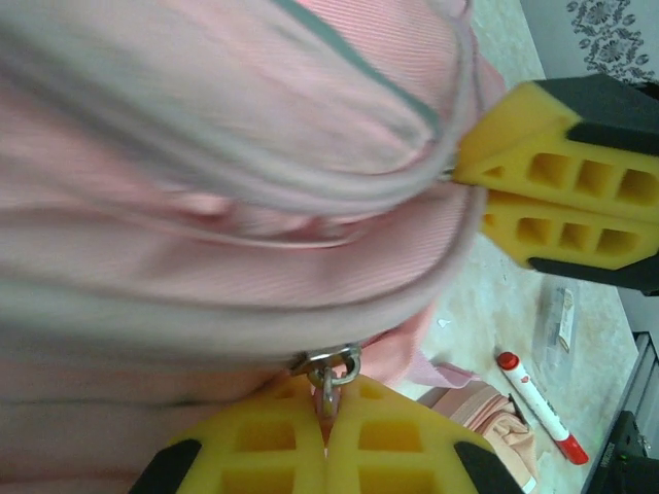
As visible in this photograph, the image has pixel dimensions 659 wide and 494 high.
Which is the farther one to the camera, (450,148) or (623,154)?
(450,148)

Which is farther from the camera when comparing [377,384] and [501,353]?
[501,353]

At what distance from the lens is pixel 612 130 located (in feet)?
0.346

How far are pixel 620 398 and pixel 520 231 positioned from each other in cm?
51.3

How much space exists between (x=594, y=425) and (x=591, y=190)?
17.01 inches

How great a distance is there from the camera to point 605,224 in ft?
0.400

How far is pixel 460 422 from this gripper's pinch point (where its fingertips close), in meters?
0.197

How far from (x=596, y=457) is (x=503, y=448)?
225 millimetres

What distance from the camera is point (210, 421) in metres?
0.070

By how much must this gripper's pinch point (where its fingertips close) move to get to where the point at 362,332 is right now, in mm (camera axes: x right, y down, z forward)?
(8, -16, -5)

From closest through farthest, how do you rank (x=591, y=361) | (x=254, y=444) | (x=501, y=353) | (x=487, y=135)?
(x=254, y=444) < (x=487, y=135) < (x=501, y=353) < (x=591, y=361)

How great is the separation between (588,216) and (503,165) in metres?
0.031

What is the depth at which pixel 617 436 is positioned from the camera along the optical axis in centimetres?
44.6

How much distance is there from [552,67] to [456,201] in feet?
2.192

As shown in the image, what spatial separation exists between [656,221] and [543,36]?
67.2 cm

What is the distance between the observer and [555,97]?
0.123 meters

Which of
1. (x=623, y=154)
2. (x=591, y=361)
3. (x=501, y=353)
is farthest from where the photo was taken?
(x=591, y=361)

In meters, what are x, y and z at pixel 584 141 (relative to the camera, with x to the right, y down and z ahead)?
(0.072, -0.030, 0.110)

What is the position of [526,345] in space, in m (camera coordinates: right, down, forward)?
(0.189, 0.088, 0.373)

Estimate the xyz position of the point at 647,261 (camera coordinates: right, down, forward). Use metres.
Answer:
(0.100, 0.004, 0.124)

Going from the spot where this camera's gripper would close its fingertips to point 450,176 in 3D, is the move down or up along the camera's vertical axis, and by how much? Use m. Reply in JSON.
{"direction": "up", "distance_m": 0.059}

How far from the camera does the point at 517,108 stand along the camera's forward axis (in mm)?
127

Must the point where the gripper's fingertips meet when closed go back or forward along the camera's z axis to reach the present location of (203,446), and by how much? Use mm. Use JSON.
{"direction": "back", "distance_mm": 31}

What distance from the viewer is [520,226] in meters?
0.136

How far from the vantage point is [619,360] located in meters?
0.529

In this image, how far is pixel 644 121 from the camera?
0.350ft

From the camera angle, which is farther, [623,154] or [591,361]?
[591,361]
